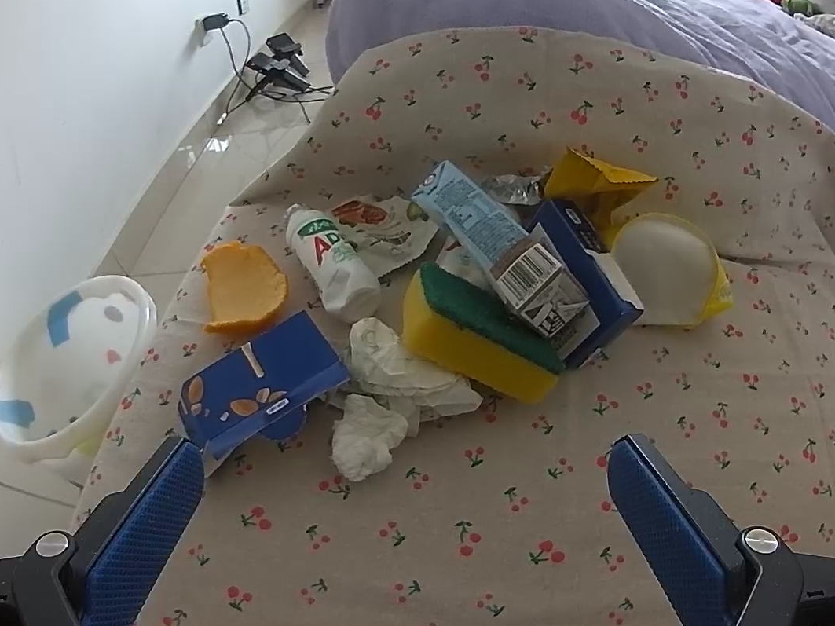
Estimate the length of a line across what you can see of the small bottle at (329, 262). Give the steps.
True size ≈ 3.4 cm
Edges: (311, 276), (352, 246)
Size in pixels = √((352 - 311)² + (276 - 246)²) = 51 px
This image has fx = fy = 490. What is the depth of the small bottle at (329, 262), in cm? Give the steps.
Distance = focal length · true size / size in pixels = 490 · 3.4 / 51 = 32.7 cm
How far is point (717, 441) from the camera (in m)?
0.25
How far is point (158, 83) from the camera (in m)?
0.97
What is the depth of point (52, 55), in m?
0.59
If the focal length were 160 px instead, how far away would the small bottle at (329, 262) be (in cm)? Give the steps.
Distance = focal length · true size / size in pixels = 160 · 3.4 / 51 = 10.7 cm
